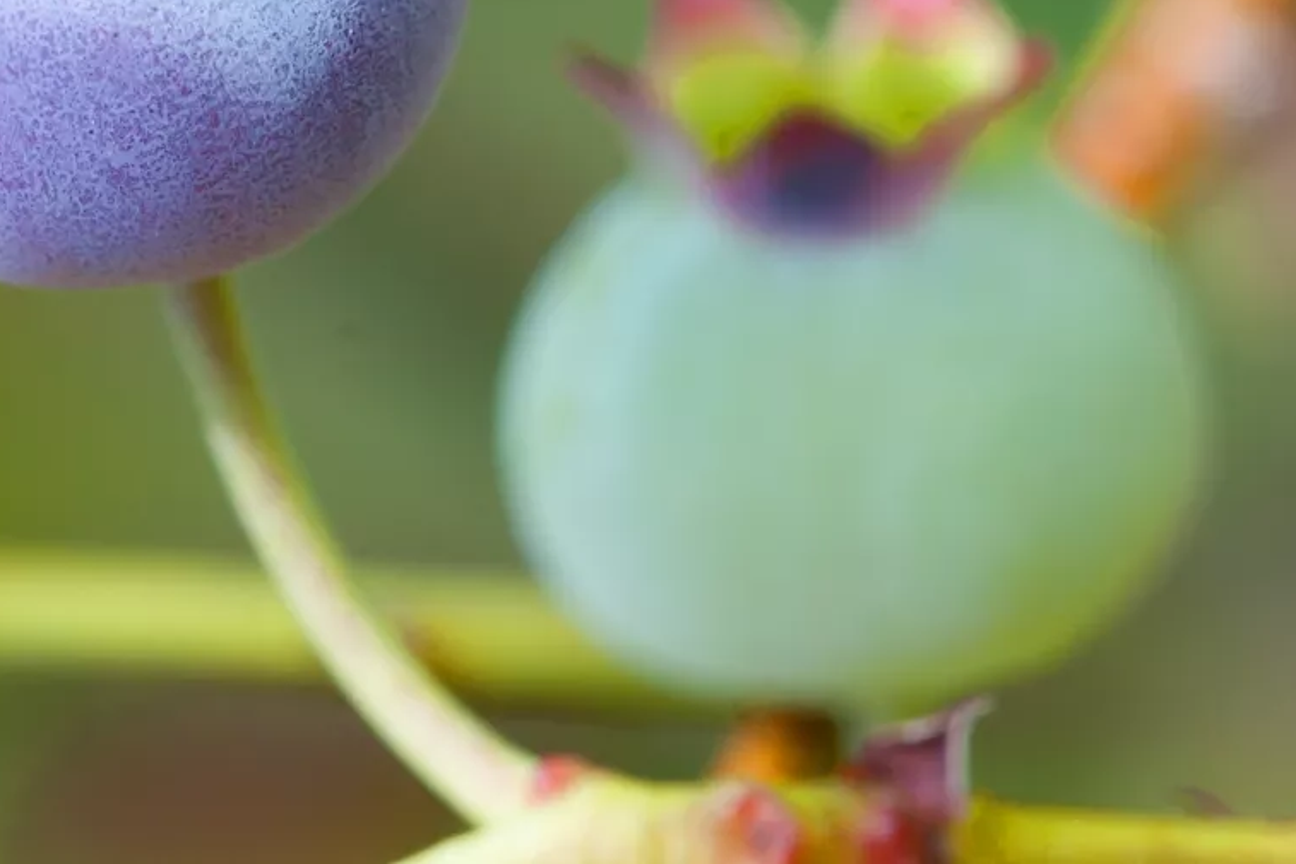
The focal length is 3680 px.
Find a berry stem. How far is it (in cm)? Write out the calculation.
Location: (326, 579)
Edge pixels: (168, 288), (483, 820)
Span in pixels = √((483 - 168)² + (820 - 288)²) = 618 px
True span ≈ 1.1 cm
Depth = focal length × true span / span in pixels = 3680 × 1.1 / 618 = 6.6 cm
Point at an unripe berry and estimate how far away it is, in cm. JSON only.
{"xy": [841, 366], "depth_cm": 7.0}
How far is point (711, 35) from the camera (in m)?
0.077
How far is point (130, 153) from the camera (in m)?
0.057
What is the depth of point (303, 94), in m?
0.057
